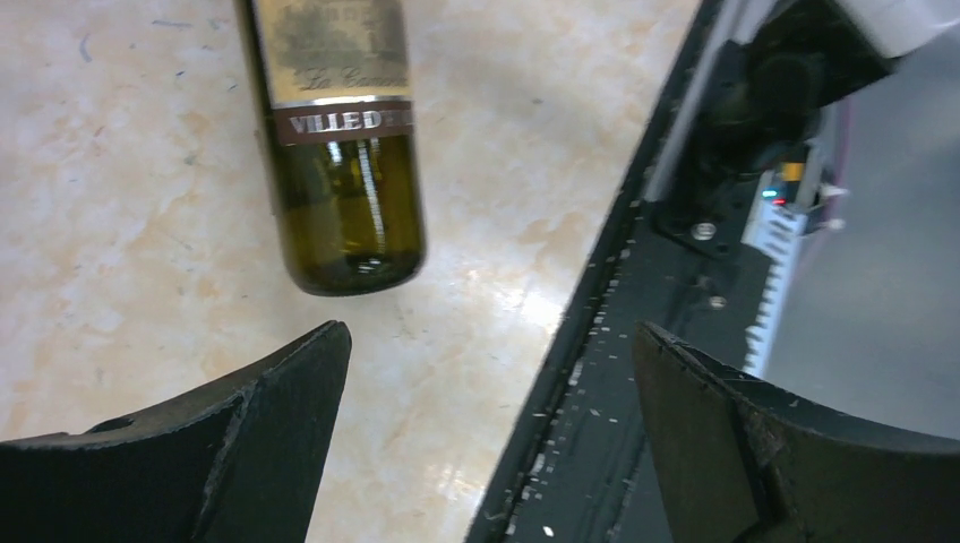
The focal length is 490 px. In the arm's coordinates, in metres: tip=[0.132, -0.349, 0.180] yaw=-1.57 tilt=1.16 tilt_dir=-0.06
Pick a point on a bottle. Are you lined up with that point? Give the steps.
Bottle: pixel (325, 44)
Where the gripper would land if it went straight down: (448, 377)
Offset right in the image ≈ -0.063 m
Offset up in the image ≈ 0.119 m
Image right, in the arm's axes = (cos(yaw), sin(yaw)) = (cos(-1.57), sin(-1.57)) = (0.001, -1.000)
Image up, in the arm's axes = (-sin(yaw), cos(yaw)) = (1.000, 0.001)
Move = offset right × image right + offset up × image up = -0.063 × (0.001, -1.000) + 0.119 × (1.000, 0.001) = (0.119, 0.063) m
New position = tip + move = (0.132, -0.349) + (0.119, 0.063) = (0.251, -0.286) m
Distance to move = √(0.119² + 0.063²) = 0.135 m
Lined up (within 0.02 m)? 0.135 ≥ 0.02, so no
